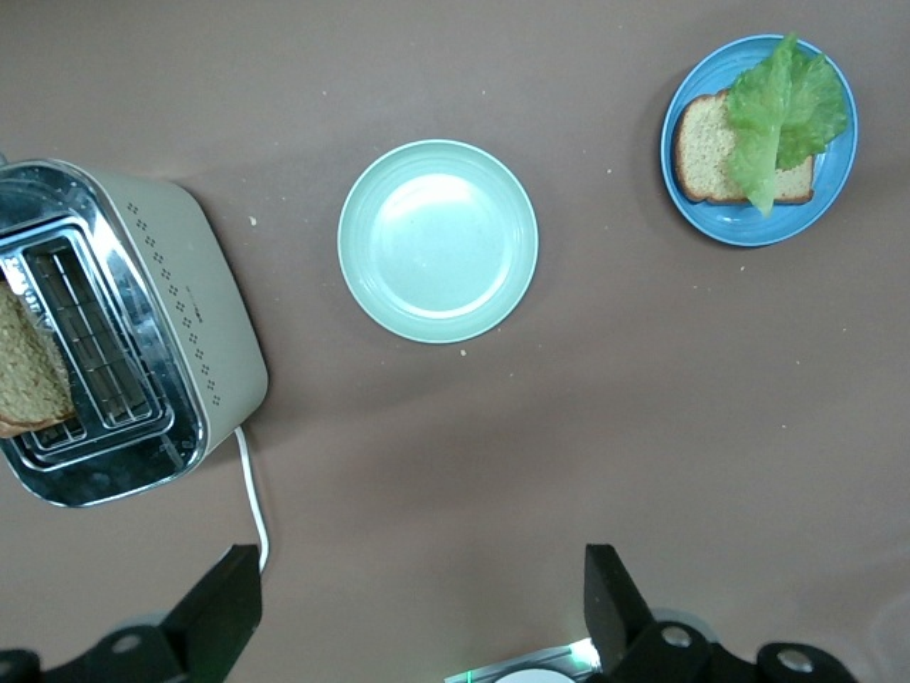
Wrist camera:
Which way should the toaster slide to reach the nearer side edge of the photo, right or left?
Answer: Left
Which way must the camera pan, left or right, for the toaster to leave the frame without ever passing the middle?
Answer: Right
